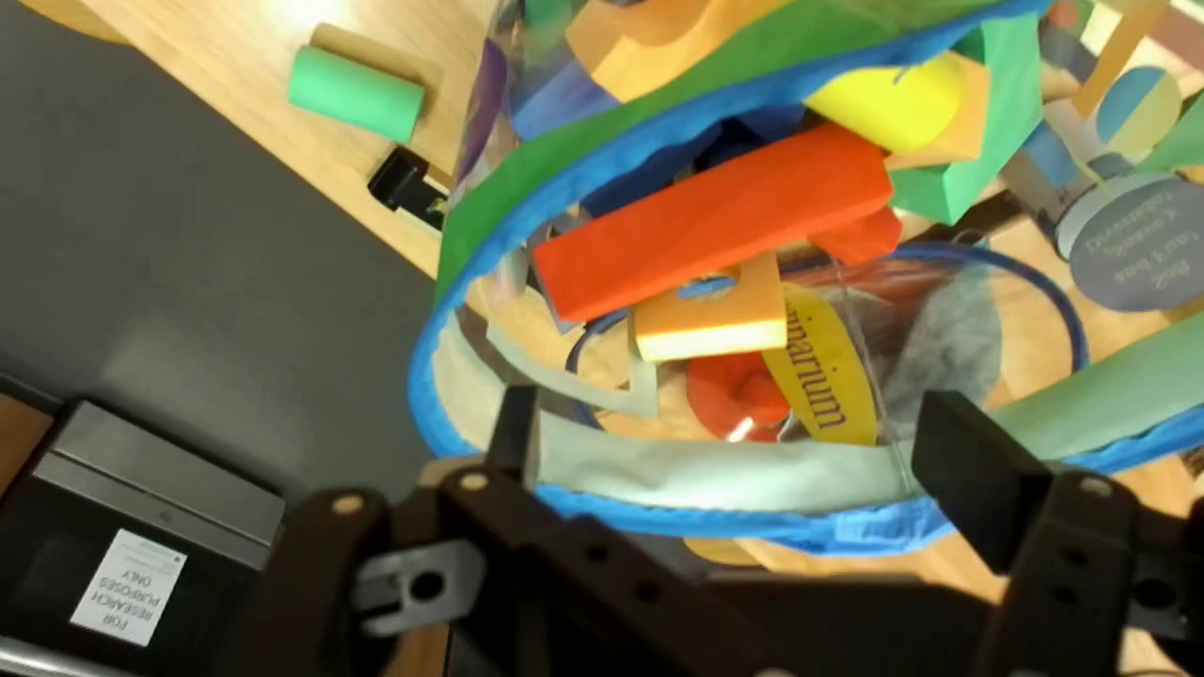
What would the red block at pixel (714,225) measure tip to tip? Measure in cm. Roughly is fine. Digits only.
15
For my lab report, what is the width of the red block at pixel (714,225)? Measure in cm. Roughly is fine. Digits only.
4
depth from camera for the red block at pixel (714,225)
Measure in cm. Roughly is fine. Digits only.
30
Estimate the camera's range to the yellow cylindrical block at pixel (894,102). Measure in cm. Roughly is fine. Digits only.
26
